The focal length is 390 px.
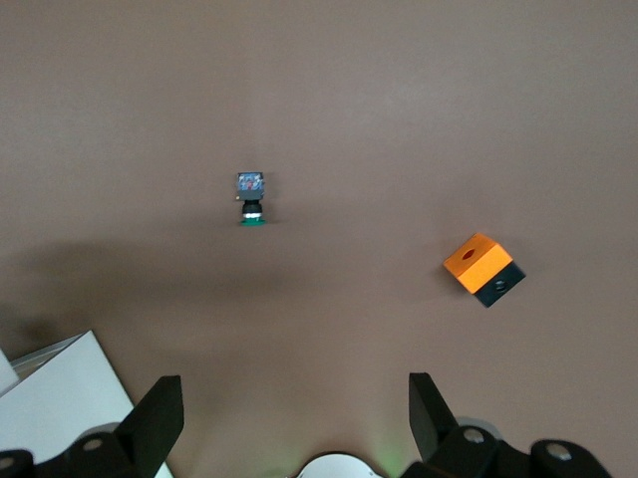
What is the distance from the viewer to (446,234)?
0.59m

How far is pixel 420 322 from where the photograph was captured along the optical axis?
2.063ft

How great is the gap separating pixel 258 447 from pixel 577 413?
56.4 cm

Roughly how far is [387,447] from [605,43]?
716 mm

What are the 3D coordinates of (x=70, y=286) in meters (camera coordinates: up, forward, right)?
(-0.075, 0.626, -0.411)

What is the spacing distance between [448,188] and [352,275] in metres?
0.20

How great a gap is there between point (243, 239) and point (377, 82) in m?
0.30

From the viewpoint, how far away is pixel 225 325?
63.7 cm

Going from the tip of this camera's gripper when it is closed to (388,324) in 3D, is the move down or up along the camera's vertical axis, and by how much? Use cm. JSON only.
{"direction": "down", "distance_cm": 7.7}

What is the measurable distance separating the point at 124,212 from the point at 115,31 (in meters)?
0.26

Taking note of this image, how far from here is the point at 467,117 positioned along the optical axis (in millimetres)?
551

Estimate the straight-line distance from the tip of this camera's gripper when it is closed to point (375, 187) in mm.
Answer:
447

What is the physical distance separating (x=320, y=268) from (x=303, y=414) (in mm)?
272

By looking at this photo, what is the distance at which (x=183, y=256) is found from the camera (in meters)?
0.61

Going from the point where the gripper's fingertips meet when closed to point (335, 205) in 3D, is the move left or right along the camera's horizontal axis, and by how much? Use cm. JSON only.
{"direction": "right", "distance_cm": 3.2}

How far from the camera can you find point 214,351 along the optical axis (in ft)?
2.13

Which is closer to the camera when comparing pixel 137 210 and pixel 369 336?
pixel 137 210

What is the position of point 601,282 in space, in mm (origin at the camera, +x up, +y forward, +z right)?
(-66, 606, 445)

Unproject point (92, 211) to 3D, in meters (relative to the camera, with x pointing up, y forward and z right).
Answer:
(0.045, 0.596, -0.356)

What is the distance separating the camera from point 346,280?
0.61 m

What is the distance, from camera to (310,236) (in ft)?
1.96

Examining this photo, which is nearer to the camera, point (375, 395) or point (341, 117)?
point (341, 117)

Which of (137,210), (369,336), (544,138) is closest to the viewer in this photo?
(544,138)

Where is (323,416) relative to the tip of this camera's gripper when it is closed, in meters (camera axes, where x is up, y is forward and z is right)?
(-0.250, 0.512, 0.015)

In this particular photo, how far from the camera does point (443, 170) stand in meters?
0.57

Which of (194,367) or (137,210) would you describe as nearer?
(137,210)

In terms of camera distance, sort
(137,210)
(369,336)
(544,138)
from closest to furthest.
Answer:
(544,138) < (137,210) < (369,336)
